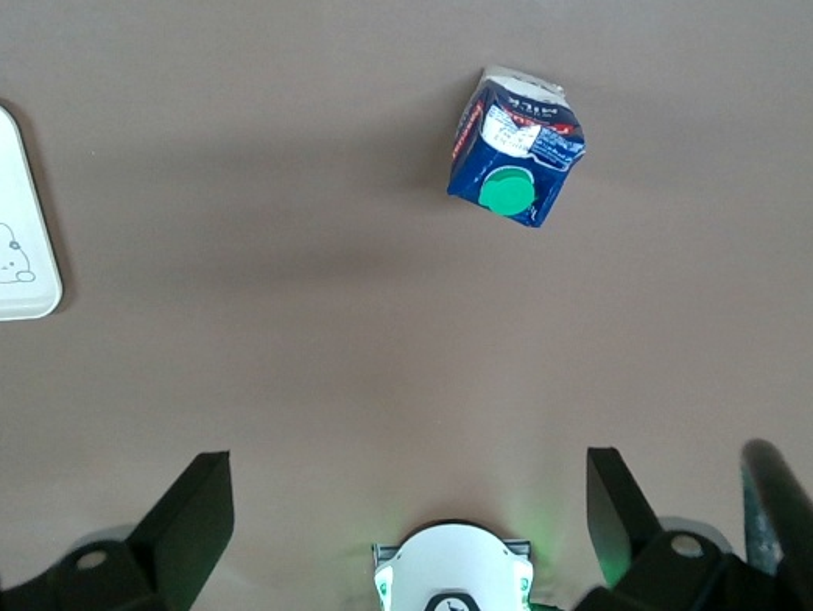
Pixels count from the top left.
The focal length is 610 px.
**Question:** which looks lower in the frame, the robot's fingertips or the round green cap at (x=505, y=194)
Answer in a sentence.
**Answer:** In the frame, the robot's fingertips appear lower than the round green cap at (x=505, y=194).

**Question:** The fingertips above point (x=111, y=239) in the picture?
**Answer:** No.

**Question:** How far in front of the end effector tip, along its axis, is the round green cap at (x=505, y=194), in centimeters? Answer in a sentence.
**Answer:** Ignoring sideways offset, the round green cap at (x=505, y=194) is ahead of the fingertips along the approach axis by 21.8 cm.

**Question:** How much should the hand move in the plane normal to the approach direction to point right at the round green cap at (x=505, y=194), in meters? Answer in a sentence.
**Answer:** The sideways and vertical offset from the gripper's axis to the round green cap at (x=505, y=194) is 0.048 m right and 0.063 m up.

